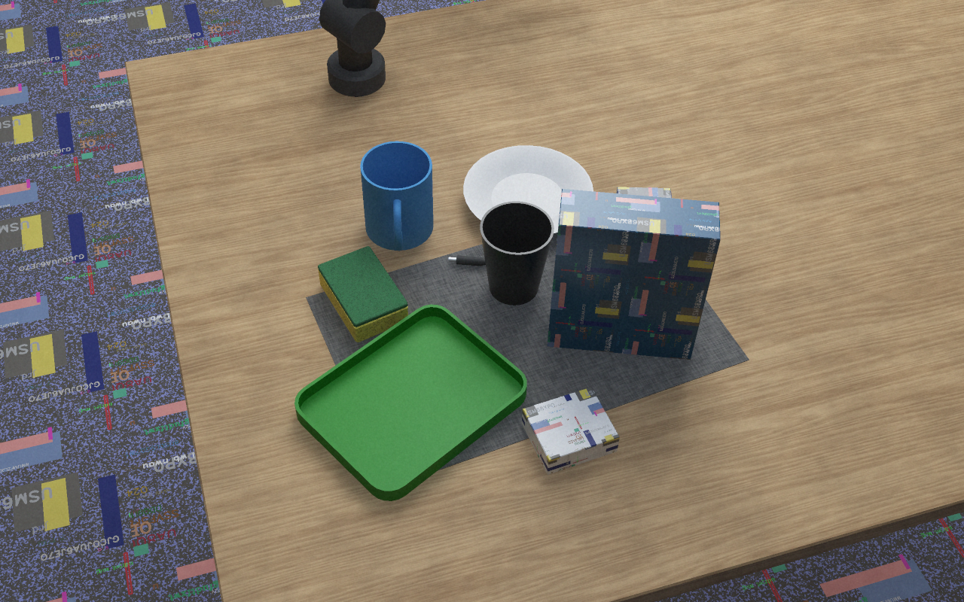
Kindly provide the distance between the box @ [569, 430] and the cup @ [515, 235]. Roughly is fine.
0.3 m

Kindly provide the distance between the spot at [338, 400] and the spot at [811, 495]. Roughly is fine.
0.5 m

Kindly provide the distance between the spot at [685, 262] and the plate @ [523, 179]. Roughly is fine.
0.4 m

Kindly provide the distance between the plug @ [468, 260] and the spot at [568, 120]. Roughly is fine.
0.3 m

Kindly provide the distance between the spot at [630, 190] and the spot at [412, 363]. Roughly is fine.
0.3 m

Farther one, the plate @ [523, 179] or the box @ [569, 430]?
the plate

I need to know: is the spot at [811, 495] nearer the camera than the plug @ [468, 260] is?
yes

